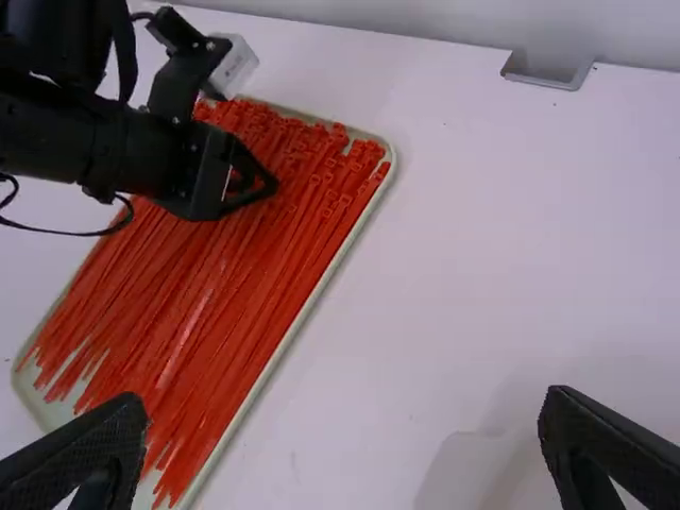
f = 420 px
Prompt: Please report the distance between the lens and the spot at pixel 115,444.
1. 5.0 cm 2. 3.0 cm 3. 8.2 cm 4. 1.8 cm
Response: 3. 8.2 cm

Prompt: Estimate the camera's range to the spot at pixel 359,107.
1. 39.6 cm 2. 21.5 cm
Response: 1. 39.6 cm

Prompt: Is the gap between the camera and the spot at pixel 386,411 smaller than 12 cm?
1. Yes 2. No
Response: 2. No

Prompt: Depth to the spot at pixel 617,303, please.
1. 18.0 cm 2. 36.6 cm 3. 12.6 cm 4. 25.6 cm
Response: 4. 25.6 cm

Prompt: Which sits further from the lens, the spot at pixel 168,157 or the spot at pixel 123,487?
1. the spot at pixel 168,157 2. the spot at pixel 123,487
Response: 1. the spot at pixel 168,157

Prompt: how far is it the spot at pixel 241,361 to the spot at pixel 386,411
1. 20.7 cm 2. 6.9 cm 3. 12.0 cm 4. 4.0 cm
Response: 3. 12.0 cm

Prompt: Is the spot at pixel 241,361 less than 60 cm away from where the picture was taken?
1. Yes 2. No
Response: 1. Yes

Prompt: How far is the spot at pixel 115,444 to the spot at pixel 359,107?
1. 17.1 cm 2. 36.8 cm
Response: 2. 36.8 cm

